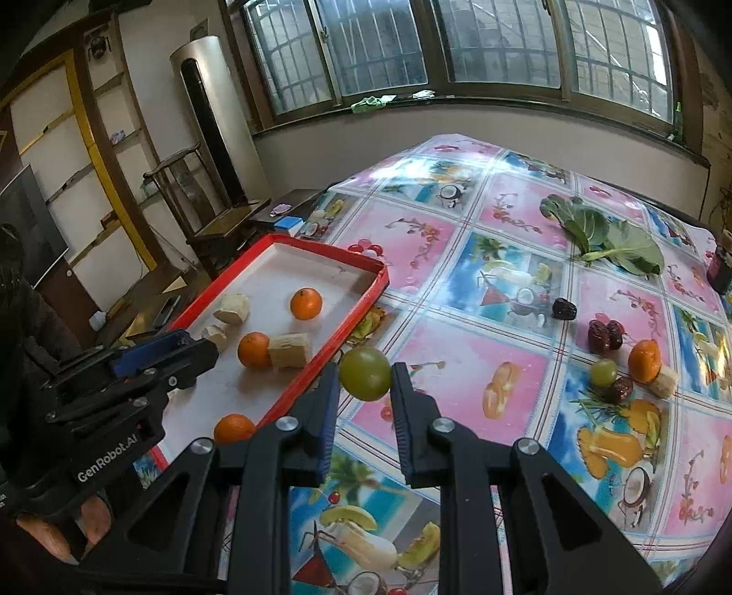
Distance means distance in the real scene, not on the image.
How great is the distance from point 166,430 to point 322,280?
252 mm

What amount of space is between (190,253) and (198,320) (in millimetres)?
1924

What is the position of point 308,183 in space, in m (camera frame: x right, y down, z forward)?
(-0.366, -0.802, 1.765)

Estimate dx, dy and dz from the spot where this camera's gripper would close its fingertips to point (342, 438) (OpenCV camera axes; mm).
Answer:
(-16, 68, 68)

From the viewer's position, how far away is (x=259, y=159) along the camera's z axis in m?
1.841

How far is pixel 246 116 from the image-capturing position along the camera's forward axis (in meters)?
1.581

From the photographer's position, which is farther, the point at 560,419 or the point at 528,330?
the point at 528,330

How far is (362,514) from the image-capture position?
0.151 metres

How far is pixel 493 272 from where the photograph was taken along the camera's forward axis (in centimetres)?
28.8

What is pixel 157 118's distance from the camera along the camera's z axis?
4.127ft

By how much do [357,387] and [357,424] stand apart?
10.8 cm

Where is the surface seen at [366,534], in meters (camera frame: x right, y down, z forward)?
(0.002, 0.154, 0.139)

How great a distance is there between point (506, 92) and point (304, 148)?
48.93 inches

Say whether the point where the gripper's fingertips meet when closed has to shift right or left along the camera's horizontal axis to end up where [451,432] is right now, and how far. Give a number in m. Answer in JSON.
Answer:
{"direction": "right", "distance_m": 0.025}

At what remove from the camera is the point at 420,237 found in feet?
1.124

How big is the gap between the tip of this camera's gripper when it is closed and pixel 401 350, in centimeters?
12.2

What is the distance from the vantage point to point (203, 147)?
1.396 meters

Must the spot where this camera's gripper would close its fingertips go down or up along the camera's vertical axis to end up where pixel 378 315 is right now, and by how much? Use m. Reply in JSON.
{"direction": "up", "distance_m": 0.023}

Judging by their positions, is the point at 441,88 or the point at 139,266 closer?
the point at 441,88

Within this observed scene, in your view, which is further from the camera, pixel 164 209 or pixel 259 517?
pixel 164 209

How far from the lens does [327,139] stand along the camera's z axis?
1472 millimetres

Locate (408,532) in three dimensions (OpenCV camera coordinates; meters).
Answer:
(0.030, 0.149, 0.136)

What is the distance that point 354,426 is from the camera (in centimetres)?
20.3

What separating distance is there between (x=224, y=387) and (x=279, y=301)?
0.120 metres

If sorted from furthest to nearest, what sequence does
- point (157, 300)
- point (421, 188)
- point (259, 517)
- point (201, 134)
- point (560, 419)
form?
point (201, 134) > point (157, 300) > point (421, 188) > point (560, 419) > point (259, 517)

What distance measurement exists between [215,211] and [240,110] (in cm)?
73.2

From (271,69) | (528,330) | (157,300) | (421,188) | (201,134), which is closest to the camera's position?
(528,330)
